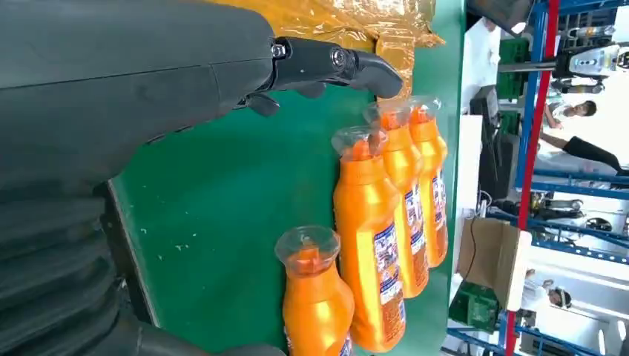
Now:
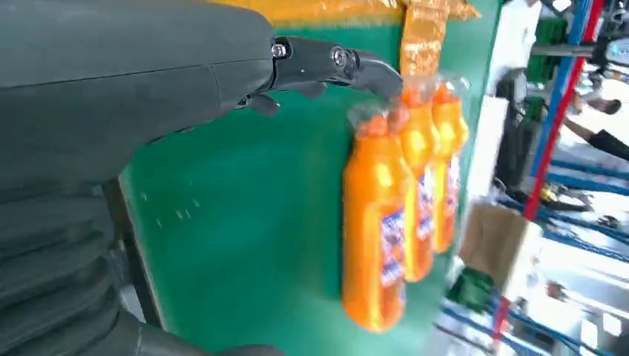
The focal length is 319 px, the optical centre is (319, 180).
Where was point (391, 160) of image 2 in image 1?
[376, 180]
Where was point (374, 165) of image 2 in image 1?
[362, 186]
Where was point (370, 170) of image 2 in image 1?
[358, 191]
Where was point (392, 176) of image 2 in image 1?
[380, 195]
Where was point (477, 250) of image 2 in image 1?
[473, 263]
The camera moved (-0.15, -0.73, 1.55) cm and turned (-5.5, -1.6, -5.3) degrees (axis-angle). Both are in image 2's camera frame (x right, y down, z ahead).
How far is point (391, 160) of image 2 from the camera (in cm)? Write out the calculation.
Match in image 1: (376, 180)
Lens distortion: small
Without the rotation = (376, 180) rotated by (5.5, 1.6, 5.3) degrees = (387, 155)
Disparity in y = 155 - 160 = -5 px, too small to triangulate
Depth by eye ~ 35.4 cm
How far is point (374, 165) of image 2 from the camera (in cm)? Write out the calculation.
Match in image 1: (362, 186)
Lens distortion: small
Without the rotation = (362, 186) rotated by (5.5, 1.6, 5.3) degrees = (372, 160)
Disparity in y = 160 - 165 = -5 px, too small to triangulate
Depth by eye ~ 35.2 cm
